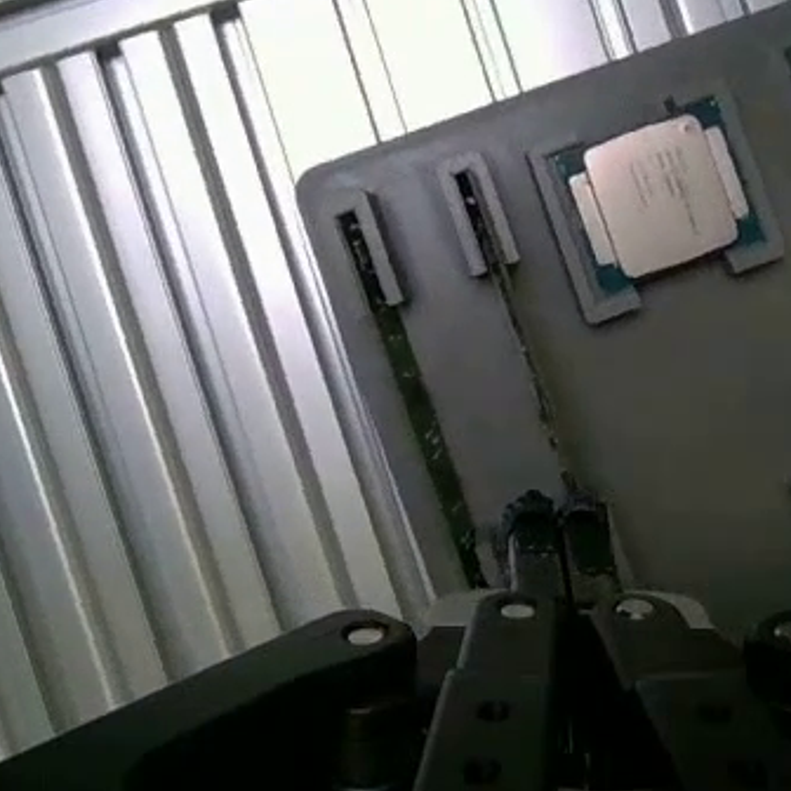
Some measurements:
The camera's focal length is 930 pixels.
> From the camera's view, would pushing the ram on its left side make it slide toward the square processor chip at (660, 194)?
Yes
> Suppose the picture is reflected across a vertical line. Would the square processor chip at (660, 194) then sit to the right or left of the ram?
Left
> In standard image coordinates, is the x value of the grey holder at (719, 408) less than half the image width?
No
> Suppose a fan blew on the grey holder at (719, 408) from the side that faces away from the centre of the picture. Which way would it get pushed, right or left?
Left
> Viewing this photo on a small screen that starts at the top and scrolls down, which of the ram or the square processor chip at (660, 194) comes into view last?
The ram
